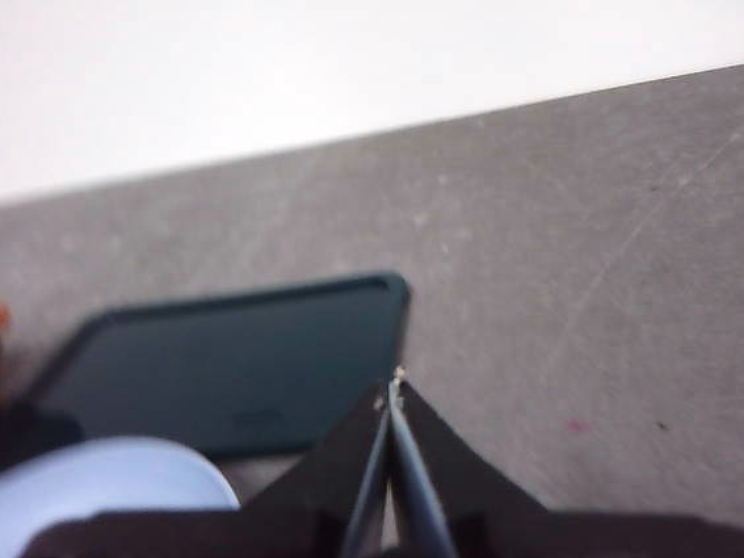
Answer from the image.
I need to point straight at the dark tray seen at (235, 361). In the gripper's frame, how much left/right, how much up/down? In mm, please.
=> 101 left, 116 down
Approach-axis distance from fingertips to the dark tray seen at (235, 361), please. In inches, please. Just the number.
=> 9.3
